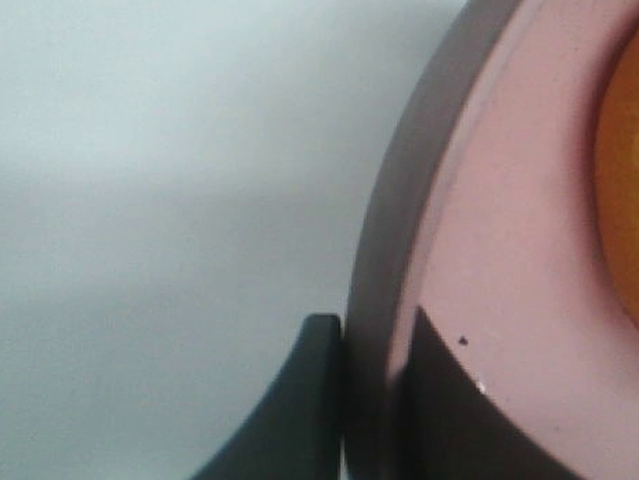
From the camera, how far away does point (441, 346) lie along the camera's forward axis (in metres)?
0.105

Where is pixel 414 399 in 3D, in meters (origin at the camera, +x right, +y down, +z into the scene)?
(0.012, 0.020, 0.090)

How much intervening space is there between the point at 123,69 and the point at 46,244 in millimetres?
57

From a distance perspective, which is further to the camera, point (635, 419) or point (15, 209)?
point (15, 209)

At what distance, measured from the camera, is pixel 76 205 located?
215mm

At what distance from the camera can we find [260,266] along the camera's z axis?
0.825 feet

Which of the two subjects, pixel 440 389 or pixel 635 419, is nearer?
pixel 440 389

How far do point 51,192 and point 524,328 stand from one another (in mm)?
144

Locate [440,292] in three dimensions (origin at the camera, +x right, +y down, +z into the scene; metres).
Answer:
(0.021, 0.009, 0.119)

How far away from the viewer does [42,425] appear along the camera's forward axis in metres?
0.225

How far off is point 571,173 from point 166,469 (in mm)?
182

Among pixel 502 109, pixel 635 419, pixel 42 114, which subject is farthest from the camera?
pixel 42 114

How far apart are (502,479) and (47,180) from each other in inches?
6.83

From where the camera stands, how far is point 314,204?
0.849ft

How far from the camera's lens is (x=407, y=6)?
0.259 m

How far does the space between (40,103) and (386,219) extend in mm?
140

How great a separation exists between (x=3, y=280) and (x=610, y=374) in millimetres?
166

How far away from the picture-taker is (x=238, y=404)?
0.261 metres

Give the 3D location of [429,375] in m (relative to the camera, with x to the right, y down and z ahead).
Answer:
(0.015, 0.018, 0.094)

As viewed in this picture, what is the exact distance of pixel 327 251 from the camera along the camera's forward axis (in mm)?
265

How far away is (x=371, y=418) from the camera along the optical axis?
0.094 m

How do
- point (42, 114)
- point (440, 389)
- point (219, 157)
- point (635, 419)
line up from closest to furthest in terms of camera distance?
point (440, 389)
point (635, 419)
point (42, 114)
point (219, 157)

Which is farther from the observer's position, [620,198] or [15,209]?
[15,209]
